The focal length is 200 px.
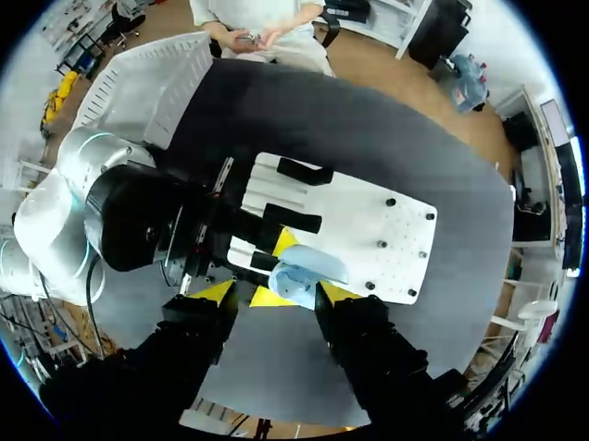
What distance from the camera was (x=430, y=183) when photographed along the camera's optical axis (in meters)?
0.270

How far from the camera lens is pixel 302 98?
272 mm

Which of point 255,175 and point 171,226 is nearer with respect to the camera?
point 171,226

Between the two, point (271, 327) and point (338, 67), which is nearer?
point (271, 327)

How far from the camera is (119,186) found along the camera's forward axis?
7.4 centimetres

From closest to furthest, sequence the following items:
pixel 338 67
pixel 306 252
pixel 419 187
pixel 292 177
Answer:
pixel 306 252
pixel 292 177
pixel 419 187
pixel 338 67

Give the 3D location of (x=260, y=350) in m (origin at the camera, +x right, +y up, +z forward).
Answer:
(-0.049, -0.202, 0.250)

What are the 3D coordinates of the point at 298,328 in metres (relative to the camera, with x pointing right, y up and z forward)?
(0.008, -0.157, 0.253)

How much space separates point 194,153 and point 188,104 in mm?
110

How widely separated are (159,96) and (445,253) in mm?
519

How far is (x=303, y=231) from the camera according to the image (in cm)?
25.4

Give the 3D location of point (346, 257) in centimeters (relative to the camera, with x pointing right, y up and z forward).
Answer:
(7.0, -5.0, 25.5)

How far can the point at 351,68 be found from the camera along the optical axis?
3.504 feet

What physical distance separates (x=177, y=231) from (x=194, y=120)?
23.3cm

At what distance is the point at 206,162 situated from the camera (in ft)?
0.862

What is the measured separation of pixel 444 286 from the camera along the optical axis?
26.2 cm

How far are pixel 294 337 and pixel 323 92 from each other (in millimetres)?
389

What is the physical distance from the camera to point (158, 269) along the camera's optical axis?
25.2 cm

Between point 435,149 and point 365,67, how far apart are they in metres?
1.336

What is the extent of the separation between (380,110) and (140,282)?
1.677 feet

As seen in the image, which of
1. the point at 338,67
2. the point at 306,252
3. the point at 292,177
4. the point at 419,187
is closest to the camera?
the point at 306,252

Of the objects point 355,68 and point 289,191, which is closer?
point 289,191

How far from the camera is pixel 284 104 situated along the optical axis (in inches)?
10.67
